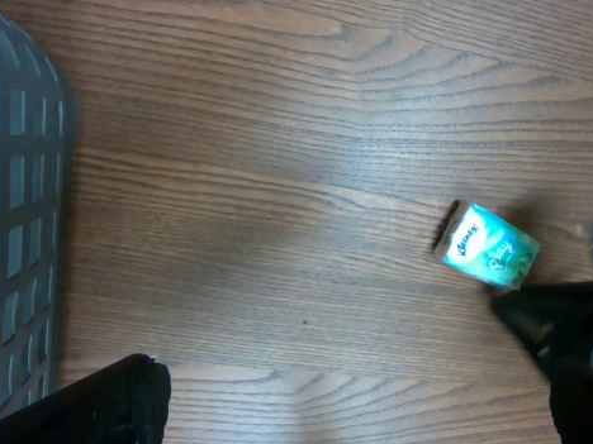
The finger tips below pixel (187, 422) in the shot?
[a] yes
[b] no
b
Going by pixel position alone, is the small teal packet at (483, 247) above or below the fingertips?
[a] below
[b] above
b
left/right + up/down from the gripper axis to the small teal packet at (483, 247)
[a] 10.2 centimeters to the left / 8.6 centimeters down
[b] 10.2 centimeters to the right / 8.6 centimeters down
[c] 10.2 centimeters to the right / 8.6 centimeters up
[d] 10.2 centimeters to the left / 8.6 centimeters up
b
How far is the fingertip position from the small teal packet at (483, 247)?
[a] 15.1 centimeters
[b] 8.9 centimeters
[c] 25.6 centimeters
c
